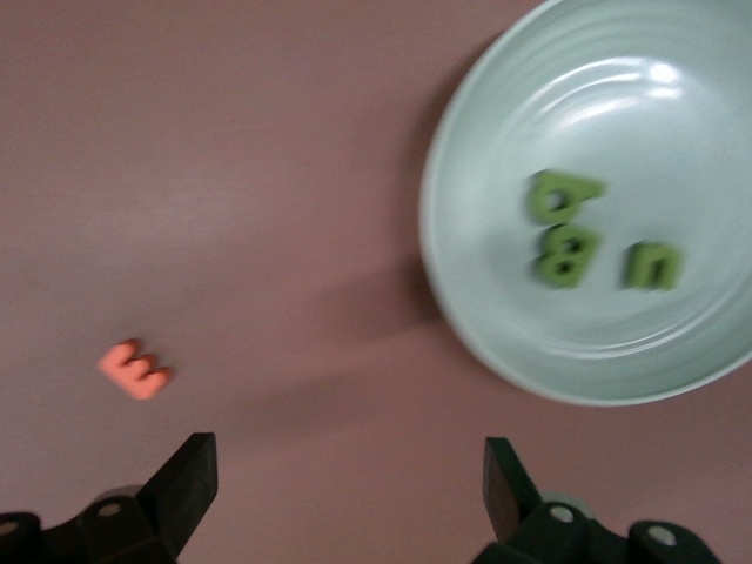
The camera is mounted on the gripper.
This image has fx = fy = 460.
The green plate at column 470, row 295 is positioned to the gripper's right.
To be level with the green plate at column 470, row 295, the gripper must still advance 2.8in.
